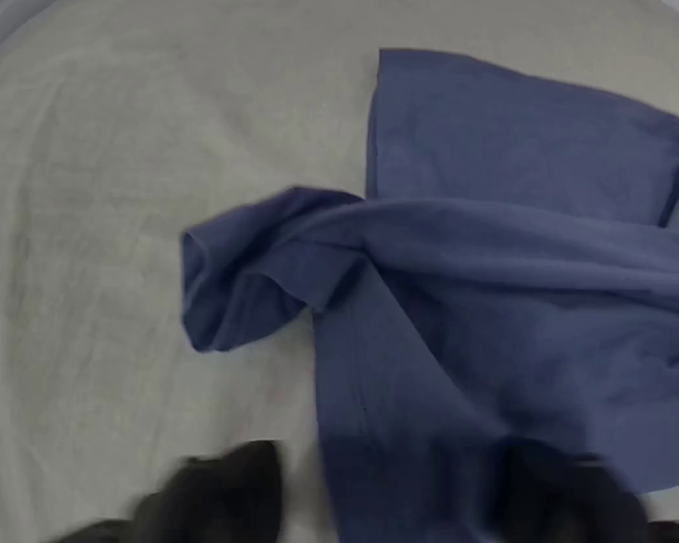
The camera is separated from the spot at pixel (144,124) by 214 millimeters.
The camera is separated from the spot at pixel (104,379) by 134 millimeters.
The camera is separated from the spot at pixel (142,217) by 174 millimeters.
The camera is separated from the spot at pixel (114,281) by 157 millimeters.
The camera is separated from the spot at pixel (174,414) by 126 millimeters.
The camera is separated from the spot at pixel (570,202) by 157 millimeters.
